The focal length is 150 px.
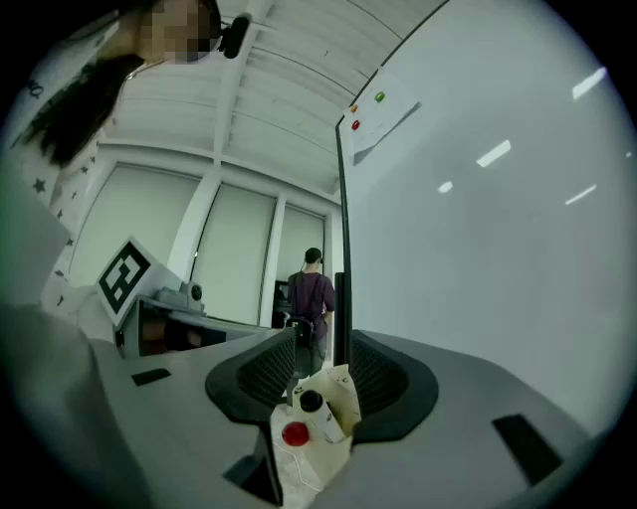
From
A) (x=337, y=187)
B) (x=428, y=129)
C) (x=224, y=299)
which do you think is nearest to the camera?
(x=428, y=129)

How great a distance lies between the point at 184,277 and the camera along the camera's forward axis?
1.132 metres

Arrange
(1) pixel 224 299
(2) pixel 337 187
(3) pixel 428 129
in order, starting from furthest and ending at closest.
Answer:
1. (2) pixel 337 187
2. (1) pixel 224 299
3. (3) pixel 428 129

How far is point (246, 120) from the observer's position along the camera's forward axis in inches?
47.90

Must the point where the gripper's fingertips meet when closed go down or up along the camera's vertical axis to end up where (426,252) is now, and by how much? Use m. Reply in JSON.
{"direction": "up", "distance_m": 0.054}

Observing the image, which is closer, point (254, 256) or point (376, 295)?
point (376, 295)

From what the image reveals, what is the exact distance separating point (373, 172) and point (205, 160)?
2.131m

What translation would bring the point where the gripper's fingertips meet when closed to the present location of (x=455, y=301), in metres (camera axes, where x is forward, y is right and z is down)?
(0.001, 0.132, -0.008)

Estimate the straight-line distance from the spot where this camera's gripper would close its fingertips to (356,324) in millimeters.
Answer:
146

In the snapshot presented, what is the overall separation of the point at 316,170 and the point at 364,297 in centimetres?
205.1

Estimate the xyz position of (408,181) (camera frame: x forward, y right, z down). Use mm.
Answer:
(166, 114, -92)

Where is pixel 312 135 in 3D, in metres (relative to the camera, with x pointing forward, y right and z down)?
(1.453, -0.087, -1.328)

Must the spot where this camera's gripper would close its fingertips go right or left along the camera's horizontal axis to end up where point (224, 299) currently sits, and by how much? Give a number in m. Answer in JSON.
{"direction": "left", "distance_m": 1.009}

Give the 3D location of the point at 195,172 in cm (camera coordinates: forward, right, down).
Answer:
(139.8, -151.6, -98.2)

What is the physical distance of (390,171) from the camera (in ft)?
0.649

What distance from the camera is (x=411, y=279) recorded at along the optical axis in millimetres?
154

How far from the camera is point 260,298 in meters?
1.586

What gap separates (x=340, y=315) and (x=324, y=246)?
1.860m

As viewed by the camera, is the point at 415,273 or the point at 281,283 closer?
the point at 415,273

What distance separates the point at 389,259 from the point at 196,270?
1815 mm

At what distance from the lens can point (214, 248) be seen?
1458mm

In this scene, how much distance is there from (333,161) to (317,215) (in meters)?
0.777

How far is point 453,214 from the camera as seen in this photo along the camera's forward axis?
116 millimetres

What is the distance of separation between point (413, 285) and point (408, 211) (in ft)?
0.295

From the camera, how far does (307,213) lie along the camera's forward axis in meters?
2.089

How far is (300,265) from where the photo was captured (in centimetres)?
188.8
